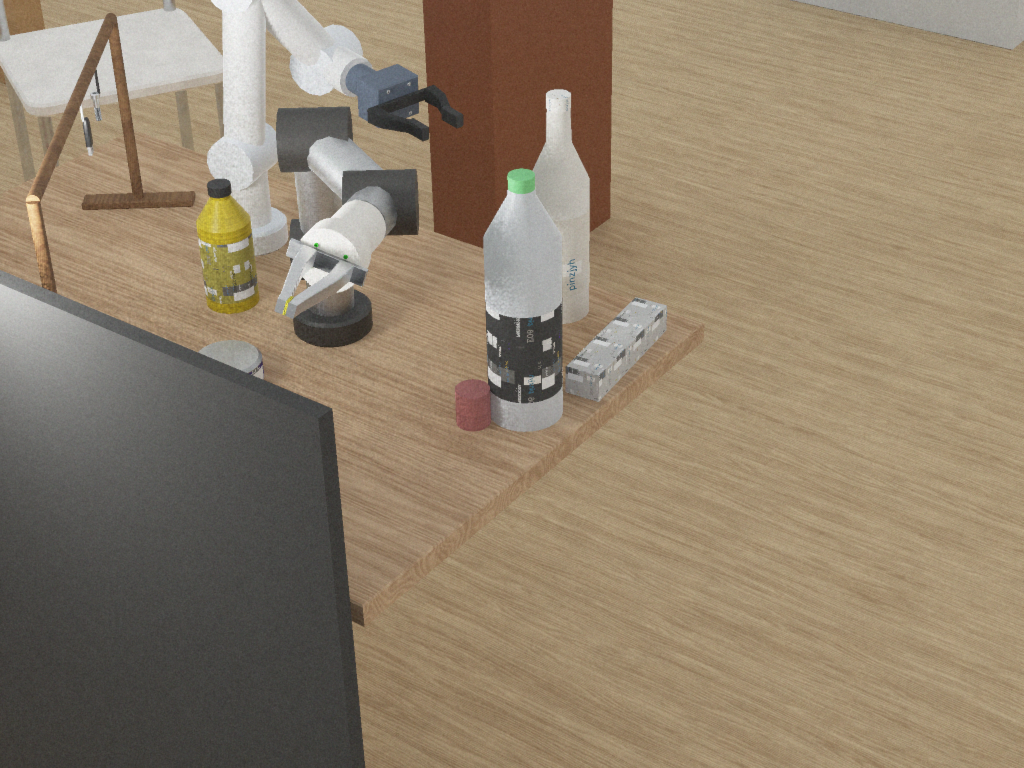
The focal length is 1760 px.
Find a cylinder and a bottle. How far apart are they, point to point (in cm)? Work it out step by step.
Cylinder: at (473, 405), depth ≈ 204.4 cm
Bottle: at (227, 252), depth ≈ 225.1 cm
Gap in the image plane ≈ 37.2 cm
Depth gap = 225.1 − 204.4 = 20.7 cm
Distance = √(gap in the image plane² + depth gap²) = √(37.2² + 20.7²) = 42.6 cm
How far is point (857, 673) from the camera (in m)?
2.826
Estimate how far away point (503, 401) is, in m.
2.048
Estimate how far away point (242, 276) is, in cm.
227.8
